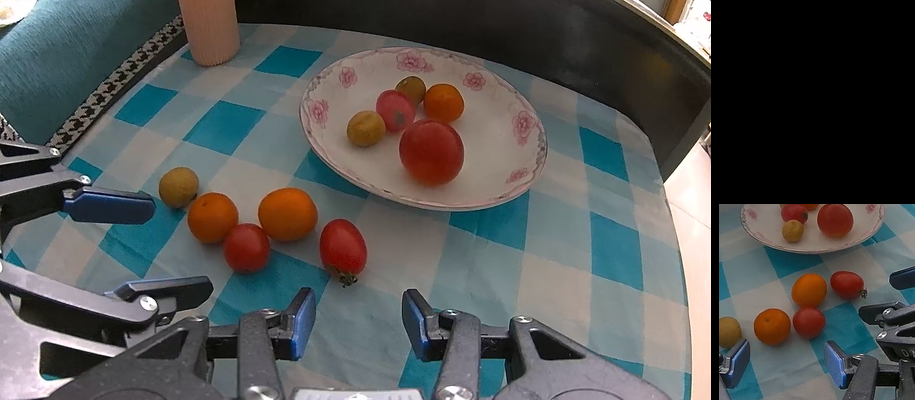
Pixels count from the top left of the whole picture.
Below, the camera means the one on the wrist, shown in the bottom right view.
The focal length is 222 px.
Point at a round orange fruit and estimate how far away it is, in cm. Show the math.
Pixel: (771, 326)
Endpoints: (753, 327), (790, 327)
Apparent span = 790 - 753 = 37 px
Physical span ≈ 3.2 cm
Depth = focal length × physical span / apparent span = 222 × 3.2 / 37 = 19.2 cm
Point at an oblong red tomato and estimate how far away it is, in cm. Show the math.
Pixel: (847, 284)
Endpoints: (835, 272), (859, 296)
Apparent span = √((859 - 835)² + (296 - 272)²) = 34 px
Physical span ≈ 3.3 cm
Depth = focal length × physical span / apparent span = 222 × 3.3 / 34 = 21.5 cm
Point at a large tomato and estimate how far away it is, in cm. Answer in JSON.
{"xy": [835, 219], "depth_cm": 23.5}
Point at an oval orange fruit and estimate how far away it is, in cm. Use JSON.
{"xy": [808, 290], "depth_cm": 20.0}
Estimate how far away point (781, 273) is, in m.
0.246
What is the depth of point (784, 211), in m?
0.263
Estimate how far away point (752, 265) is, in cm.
25.7
